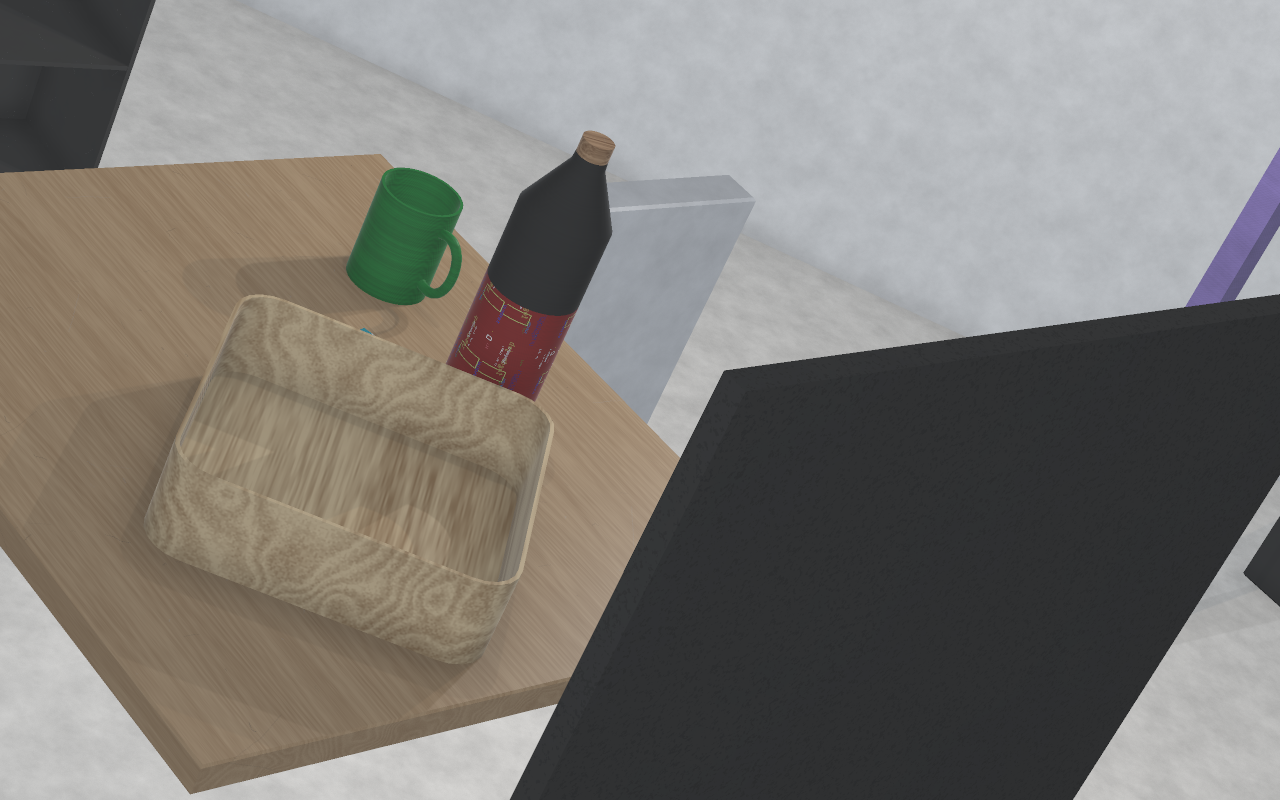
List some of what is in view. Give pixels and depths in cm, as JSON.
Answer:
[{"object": "bin", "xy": [360, 471], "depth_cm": 241.3}]

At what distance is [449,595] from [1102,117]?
120.34 inches

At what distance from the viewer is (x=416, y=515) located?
239.2cm

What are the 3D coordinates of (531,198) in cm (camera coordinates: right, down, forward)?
(-9.4, -17.5, 241.7)

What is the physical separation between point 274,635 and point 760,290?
2.98 m

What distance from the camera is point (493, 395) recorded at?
96.78 inches

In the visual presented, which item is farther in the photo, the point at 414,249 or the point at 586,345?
the point at 586,345

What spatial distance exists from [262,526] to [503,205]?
2.81 metres

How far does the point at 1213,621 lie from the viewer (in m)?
4.76

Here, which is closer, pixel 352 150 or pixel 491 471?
pixel 491 471

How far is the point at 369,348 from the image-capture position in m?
2.44

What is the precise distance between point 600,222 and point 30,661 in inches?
54.19

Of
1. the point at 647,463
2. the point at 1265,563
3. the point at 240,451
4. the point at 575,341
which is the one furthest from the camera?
the point at 1265,563

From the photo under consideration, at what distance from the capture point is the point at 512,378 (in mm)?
2479

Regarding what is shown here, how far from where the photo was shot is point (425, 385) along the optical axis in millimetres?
2459

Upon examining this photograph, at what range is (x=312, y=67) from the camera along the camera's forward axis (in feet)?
16.79

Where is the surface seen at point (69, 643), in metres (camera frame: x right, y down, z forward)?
(-0.724, 0.309, 3.541)

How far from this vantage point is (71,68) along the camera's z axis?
11.849 ft
